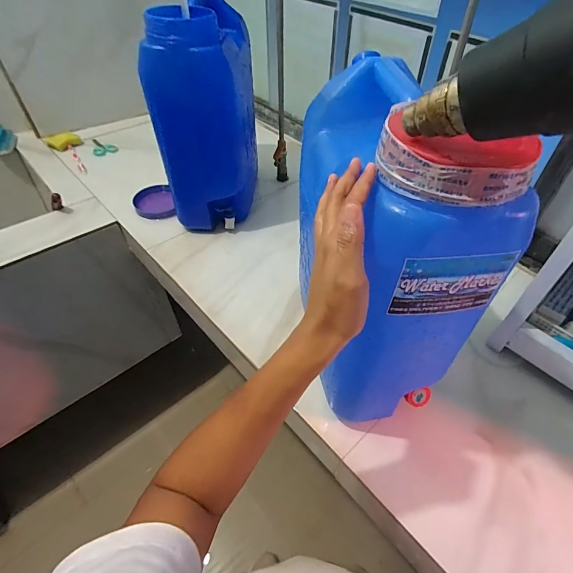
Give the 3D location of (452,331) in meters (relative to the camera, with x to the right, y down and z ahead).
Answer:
(0.180, 0.048, 0.369)

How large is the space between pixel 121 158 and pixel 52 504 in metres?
1.15

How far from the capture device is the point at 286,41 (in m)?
0.84

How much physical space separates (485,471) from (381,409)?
0.574ft

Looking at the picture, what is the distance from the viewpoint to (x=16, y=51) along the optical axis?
1.04 metres

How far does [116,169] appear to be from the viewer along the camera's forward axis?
3.380ft

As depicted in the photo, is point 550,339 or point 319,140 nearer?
point 319,140

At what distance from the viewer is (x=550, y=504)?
0.45 m

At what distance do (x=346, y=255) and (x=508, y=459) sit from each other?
0.47m

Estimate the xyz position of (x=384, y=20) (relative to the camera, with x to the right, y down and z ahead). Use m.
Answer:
(0.223, -0.599, 0.782)

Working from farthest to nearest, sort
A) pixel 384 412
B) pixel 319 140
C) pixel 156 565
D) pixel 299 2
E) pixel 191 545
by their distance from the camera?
pixel 299 2 → pixel 384 412 → pixel 319 140 → pixel 191 545 → pixel 156 565

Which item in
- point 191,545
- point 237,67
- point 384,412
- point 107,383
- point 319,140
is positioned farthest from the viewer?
point 107,383

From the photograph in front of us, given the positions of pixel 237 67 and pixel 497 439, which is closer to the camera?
pixel 497 439

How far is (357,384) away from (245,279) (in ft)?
1.19

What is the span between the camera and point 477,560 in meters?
0.43

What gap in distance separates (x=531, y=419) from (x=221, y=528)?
23.09 inches

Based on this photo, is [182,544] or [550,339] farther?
[550,339]

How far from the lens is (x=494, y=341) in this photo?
0.60 meters

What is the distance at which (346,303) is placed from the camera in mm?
251

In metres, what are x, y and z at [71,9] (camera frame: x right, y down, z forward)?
(-0.603, -0.786, 1.054)

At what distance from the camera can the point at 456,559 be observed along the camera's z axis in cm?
42.9

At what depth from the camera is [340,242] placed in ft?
0.81

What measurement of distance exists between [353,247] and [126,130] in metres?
1.18
